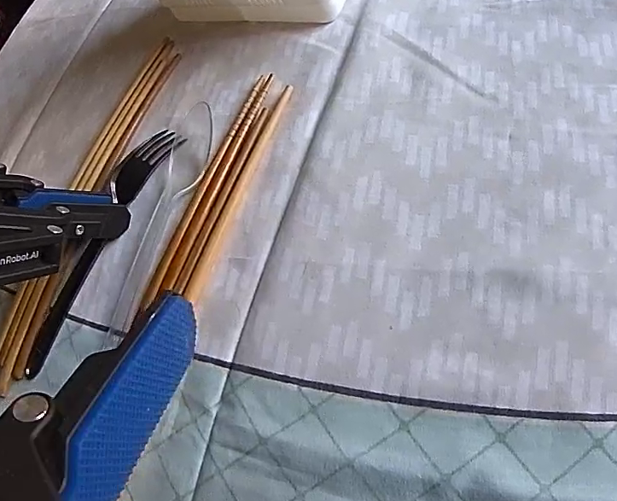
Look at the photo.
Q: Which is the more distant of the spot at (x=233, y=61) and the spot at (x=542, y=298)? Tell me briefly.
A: I'd go with the spot at (x=233, y=61).
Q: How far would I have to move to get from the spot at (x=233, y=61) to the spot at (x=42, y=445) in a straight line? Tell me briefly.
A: Just about 26.9 cm.
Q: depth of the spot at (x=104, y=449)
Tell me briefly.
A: Around 8.6 cm.
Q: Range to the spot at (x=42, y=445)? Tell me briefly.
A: It's about 7.7 cm away.
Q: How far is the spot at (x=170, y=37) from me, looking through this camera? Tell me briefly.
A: I'd say 33.5 cm.
